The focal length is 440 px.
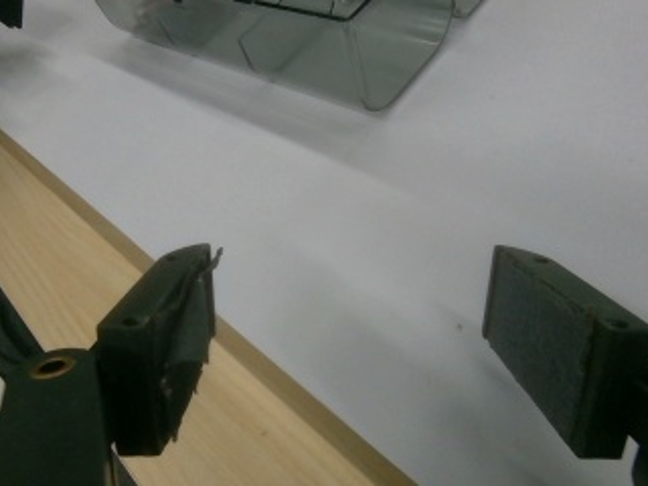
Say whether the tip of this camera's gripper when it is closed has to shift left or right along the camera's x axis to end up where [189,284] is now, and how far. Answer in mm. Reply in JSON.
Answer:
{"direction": "left", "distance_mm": 30}

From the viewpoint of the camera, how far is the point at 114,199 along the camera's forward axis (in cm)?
18.7

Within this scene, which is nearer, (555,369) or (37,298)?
(555,369)

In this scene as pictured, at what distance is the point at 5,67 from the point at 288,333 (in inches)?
11.49

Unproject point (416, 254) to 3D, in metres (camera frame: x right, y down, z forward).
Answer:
(0.028, 0.003, 0.136)

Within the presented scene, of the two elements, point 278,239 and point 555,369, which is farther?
point 278,239

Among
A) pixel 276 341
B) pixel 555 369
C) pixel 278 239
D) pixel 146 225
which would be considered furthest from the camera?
pixel 146 225

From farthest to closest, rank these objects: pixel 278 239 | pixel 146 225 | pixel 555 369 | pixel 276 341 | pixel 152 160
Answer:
pixel 152 160
pixel 146 225
pixel 278 239
pixel 276 341
pixel 555 369

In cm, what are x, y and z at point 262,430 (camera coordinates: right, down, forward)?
(-1.9, 5.8, 13.5)

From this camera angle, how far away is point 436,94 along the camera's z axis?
0.558 ft

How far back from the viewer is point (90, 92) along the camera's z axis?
0.240m

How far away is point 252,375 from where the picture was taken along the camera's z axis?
5.70 inches

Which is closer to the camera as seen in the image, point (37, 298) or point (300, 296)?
point (300, 296)

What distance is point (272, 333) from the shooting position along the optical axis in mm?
133

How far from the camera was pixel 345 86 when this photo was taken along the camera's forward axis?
15.9 cm

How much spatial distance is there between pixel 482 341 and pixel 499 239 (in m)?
0.032

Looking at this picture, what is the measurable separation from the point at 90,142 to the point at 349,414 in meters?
0.184

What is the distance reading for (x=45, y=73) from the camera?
266 millimetres

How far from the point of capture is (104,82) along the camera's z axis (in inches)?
9.52

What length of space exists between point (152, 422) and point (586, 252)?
117 mm

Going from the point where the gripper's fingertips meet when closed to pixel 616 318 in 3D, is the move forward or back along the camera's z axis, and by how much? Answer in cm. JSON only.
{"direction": "back", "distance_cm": 4.6}

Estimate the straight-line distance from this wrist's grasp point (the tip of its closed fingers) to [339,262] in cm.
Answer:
2.9

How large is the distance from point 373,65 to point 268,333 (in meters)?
0.095

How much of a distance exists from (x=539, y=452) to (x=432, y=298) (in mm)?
45

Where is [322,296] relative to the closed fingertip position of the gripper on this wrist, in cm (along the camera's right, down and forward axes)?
(-0.5, 1.0, 2.4)

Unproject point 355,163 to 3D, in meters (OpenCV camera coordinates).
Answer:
(0.011, -0.029, 0.162)

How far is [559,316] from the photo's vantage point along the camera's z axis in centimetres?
7.4
